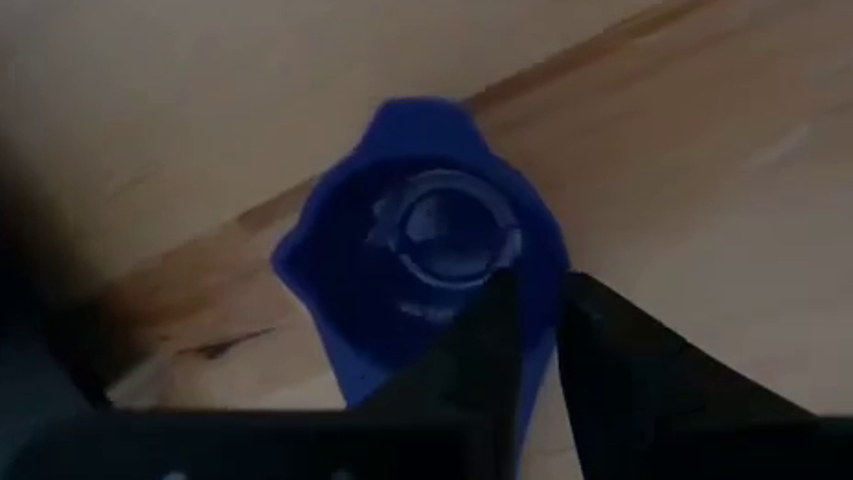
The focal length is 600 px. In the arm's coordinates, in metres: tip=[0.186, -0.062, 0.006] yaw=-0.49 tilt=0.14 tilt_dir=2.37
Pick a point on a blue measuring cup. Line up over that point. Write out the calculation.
Blue measuring cup: at (421, 236)
Spot straight below the gripper: (549, 250)
Offset right in the image: about -0.027 m
Offset up in the image: about 0.005 m
Image right, in the arm's axes = (cos(yaw), sin(yaw)) = (cos(-0.49), sin(-0.49)) = (0.882, -0.471)
Image up, in the arm's axes = (-sin(yaw), cos(yaw)) = (0.471, 0.882)
Move = offset right * image right + offset up * image up = -0.027 * (0.882, -0.471) + 0.005 * (0.471, 0.882) = (-0.021, 0.017) m
Goal = tip + move = (0.186, -0.062) + (-0.021, 0.017) = (0.165, -0.045) m
Distance to move = sqrt((-0.021)^2 + 0.017^2) = 0.027 m
Already lined up (within 0.02 m)? 0.027 >= 0.02, so no
